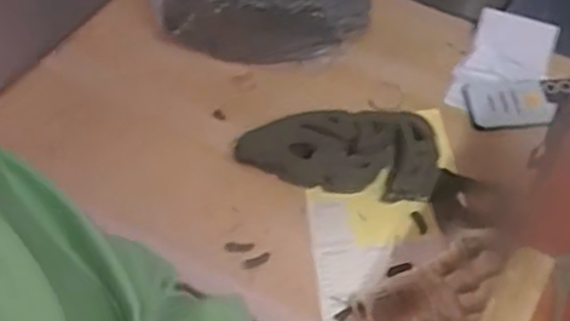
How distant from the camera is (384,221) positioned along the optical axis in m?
0.931

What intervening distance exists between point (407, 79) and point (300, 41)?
0.165m

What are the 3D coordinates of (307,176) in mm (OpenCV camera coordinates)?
(31, 20, 964)

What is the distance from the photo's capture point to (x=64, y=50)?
1147mm

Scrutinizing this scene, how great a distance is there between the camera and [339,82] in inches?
41.53

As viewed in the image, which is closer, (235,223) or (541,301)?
(541,301)

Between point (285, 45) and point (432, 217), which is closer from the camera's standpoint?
point (432, 217)

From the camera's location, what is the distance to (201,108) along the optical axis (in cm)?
104.9

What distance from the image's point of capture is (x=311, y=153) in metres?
0.959

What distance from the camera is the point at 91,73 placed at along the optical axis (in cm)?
109.5

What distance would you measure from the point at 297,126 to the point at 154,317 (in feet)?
2.056

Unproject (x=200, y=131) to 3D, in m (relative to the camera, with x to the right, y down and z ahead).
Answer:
(-0.116, -0.041, 1.036)

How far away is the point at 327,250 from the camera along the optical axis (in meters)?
0.895

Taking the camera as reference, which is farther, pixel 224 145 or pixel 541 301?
pixel 224 145

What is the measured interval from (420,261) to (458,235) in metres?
0.062

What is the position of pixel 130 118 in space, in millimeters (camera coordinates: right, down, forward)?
(-216, -60, 1062)

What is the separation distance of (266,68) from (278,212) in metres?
0.260

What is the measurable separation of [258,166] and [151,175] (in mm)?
162

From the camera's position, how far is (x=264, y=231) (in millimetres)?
922

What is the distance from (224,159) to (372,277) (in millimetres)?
275

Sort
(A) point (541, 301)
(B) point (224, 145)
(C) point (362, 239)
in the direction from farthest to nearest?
1. (B) point (224, 145)
2. (C) point (362, 239)
3. (A) point (541, 301)

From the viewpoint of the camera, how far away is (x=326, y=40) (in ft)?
3.497

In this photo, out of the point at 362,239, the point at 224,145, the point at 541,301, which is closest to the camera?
the point at 541,301
